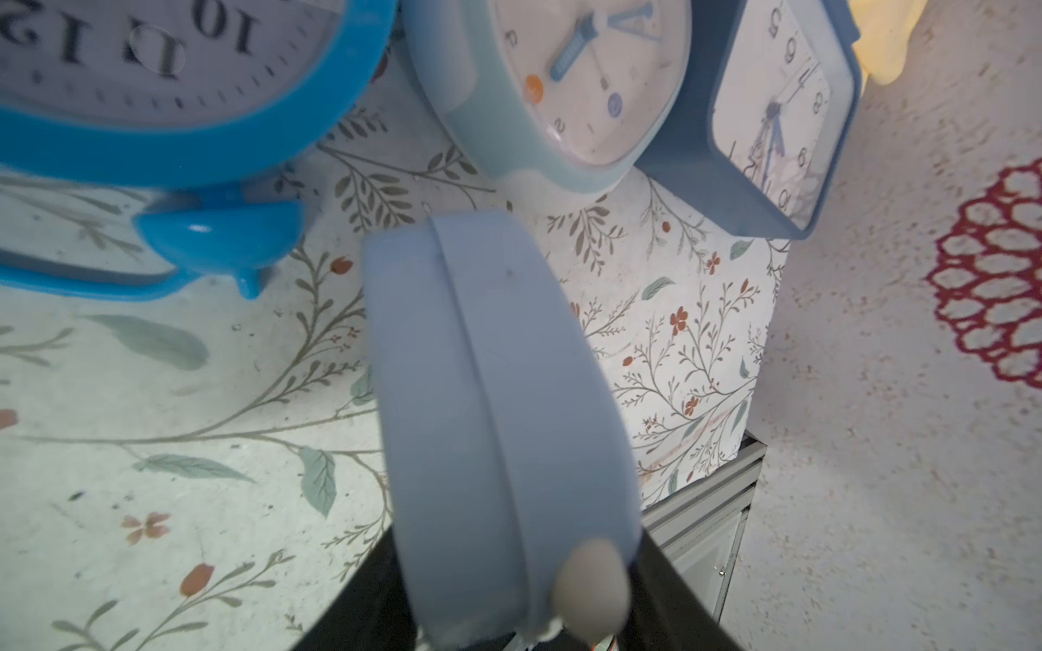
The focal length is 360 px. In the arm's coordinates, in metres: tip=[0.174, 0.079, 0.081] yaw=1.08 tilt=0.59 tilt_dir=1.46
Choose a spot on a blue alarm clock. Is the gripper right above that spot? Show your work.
Blue alarm clock: at (157, 93)
Where the gripper would land: (427, 406)
Offset right in the picture ≈ -0.062 m
Offset up in the picture ≈ 0.095 m
Picture right, in the arm's axes = (cos(yaw), sin(yaw)) = (cos(1.08), sin(1.08)) = (0.471, 0.882)
Picture up, in the arm's axes = (-sin(yaw), cos(yaw)) = (-0.882, 0.471)
Move = offset right * picture right + offset up * picture up = -0.062 * (0.471, 0.882) + 0.095 * (-0.882, 0.471) = (-0.113, -0.010) m
Target = tip + move = (0.174, 0.079) + (-0.113, -0.010) = (0.061, 0.069) m
Length of the move = sqrt((-0.113)^2 + (-0.010)^2) = 0.113 m
Lined up (within 0.02 m)? 0.113 >= 0.02, so no
